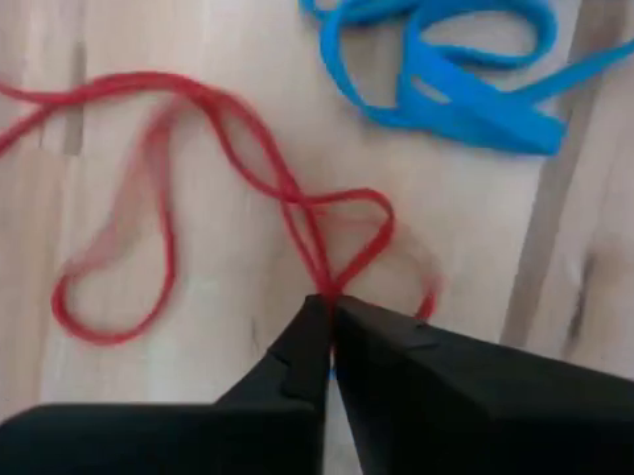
For this image, determine the depth of the surface at column 473, row 367.
a) 4.3 inches
b) 1.3 inches
c) 2.3 inches
c) 2.3 inches

Less than 5 inches from the camera: is that where the surface at column 85, row 94 is?
a) No
b) Yes
b) Yes

Estimate the distance between the camera and the surface at column 338, row 56.
a) 4.0 inches
b) 19.3 inches
c) 6.8 inches
d) 11.4 inches
a) 4.0 inches

